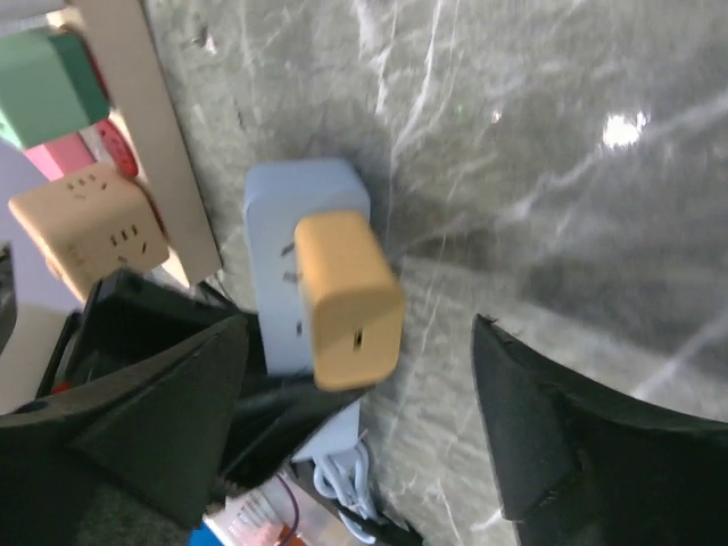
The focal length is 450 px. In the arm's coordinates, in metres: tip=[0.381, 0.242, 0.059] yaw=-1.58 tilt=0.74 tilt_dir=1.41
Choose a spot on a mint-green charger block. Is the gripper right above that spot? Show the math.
Mint-green charger block: pixel (51, 93)
Going straight down, the gripper lands at: (356, 326)
Offset right in the picture: about -0.172 m
Offset up in the picture: about 0.036 m
Picture right, in the arm's axes = (cos(yaw), sin(yaw)) = (cos(-1.58), sin(-1.58)) = (-0.009, -1.000)
Picture up, in the arm's axes = (-sin(yaw), cos(yaw)) = (1.000, -0.009)
Move = offset right * picture right + offset up * picture up = -0.172 * (-0.009, -1.000) + 0.036 * (1.000, -0.009) = (0.038, 0.172) m
Target = tip + move = (0.381, 0.242) + (0.038, 0.172) = (0.419, 0.414) m
Length of the move = sqrt(0.038^2 + 0.172^2) = 0.176 m
Lined up (within 0.02 m)? 0.176 >= 0.02, so no
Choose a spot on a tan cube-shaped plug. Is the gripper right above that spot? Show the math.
Tan cube-shaped plug: pixel (92, 222)
Going straight down, the gripper lands at: (356, 326)
Offset right in the picture: about -0.172 m
Offset up in the picture: about -0.030 m, after correcting for the viewing angle (in raw pixels, the point is above the landing spot)
Picture right, in the arm's axes = (cos(yaw), sin(yaw)) = (cos(-1.58), sin(-1.58)) = (-0.009, -1.000)
Picture up, in the arm's axes = (-sin(yaw), cos(yaw)) = (1.000, -0.009)
Move = offset right * picture right + offset up * picture up = -0.172 * (-0.009, -1.000) + (-0.030) * (1.000, -0.009) = (-0.028, 0.172) m
Target = tip + move = (0.381, 0.242) + (-0.028, 0.172) = (0.353, 0.414) m
Length of the move = sqrt((-0.028)^2 + 0.172^2) = 0.174 m
Lined up (within 0.02 m)? 0.174 >= 0.02, so no
